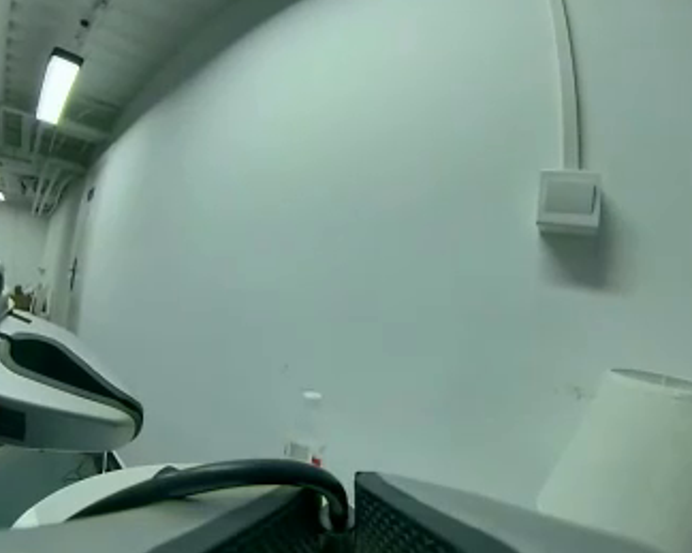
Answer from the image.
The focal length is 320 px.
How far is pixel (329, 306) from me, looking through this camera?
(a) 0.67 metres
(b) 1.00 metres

a

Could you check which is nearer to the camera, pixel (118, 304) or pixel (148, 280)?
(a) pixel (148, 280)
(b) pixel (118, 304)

a

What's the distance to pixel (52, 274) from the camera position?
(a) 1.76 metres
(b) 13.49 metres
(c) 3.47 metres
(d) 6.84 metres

c

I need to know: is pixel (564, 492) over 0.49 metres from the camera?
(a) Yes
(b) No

b

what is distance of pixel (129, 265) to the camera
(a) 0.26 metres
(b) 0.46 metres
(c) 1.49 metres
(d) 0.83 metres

c

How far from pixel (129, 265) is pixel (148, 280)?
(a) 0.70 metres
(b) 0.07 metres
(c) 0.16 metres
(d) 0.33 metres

d

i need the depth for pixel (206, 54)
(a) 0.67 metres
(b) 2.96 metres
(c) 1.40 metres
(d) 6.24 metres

c

